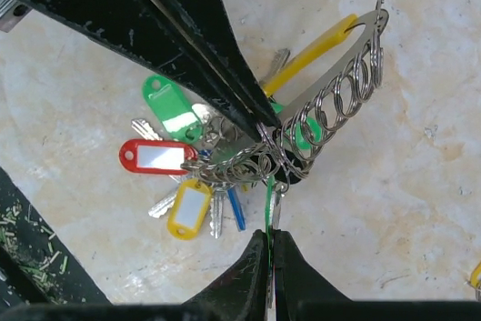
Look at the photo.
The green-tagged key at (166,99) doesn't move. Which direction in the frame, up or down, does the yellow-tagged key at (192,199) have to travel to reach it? up
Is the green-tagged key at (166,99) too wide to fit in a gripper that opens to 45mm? nope
